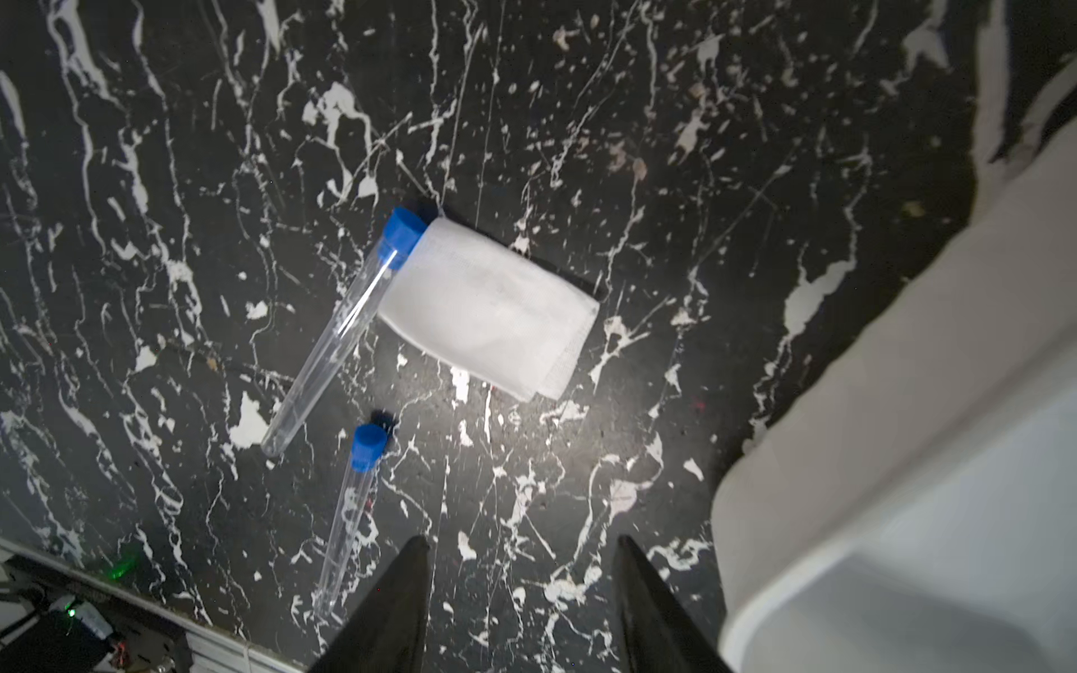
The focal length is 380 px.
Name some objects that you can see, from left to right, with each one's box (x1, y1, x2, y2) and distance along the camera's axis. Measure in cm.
test tube with blue cap: [261, 208, 426, 458]; 18.0 cm
test tube with blue cap: [314, 423, 388, 621]; 19.2 cm
folded white cloth: [379, 218, 598, 401]; 15.8 cm

